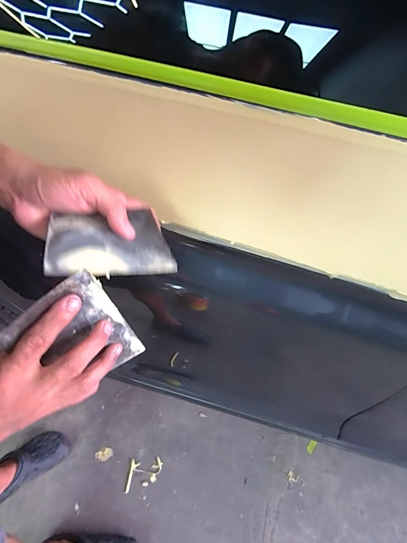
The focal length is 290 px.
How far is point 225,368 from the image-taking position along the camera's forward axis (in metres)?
0.782

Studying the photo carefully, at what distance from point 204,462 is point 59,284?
914mm

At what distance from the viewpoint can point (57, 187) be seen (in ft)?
0.885

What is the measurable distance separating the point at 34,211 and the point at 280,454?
3.397 ft

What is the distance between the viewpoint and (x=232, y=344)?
78.1 cm

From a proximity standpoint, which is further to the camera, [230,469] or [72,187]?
[230,469]

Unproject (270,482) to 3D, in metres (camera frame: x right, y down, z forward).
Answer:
(0.210, 0.659, 0.909)

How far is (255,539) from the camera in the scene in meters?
0.818

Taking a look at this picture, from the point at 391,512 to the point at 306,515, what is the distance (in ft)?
0.863

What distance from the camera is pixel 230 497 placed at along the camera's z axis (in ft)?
2.870

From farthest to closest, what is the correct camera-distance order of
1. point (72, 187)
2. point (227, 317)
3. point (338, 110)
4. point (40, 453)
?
point (40, 453), point (227, 317), point (338, 110), point (72, 187)

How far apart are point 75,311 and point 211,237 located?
198 millimetres

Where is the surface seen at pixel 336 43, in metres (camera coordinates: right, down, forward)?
(0.318, -0.545, 0.694)

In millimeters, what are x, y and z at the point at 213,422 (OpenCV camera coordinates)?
(36, 529, 1015)

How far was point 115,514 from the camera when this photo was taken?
0.838m

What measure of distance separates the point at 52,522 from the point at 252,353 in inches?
29.20

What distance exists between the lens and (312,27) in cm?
65.5

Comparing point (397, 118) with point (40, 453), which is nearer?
point (397, 118)

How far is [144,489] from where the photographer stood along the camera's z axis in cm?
87.9

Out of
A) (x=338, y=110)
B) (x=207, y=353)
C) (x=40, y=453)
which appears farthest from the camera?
(x=40, y=453)

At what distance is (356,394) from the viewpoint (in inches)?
25.65

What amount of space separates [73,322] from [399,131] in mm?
387

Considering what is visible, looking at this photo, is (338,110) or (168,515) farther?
(168,515)
